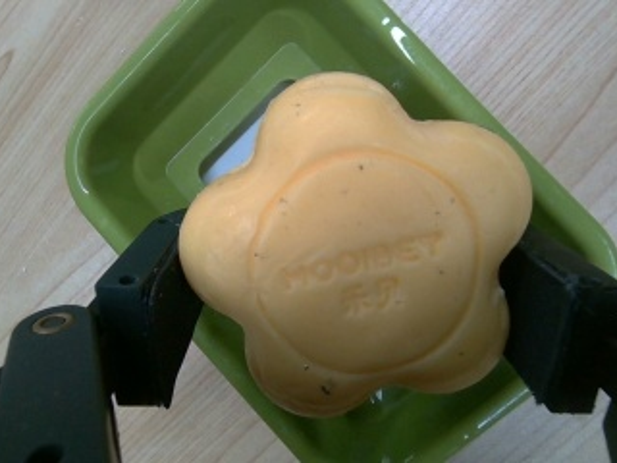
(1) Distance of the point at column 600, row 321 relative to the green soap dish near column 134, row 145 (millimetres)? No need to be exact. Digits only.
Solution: 117
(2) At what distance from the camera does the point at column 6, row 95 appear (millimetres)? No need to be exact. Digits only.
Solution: 149
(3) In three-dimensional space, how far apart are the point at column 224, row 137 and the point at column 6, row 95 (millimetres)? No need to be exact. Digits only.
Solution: 90
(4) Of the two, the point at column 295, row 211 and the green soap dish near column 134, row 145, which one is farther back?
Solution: green soap dish near column 134, row 145
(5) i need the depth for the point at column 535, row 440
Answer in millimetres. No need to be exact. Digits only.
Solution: 134
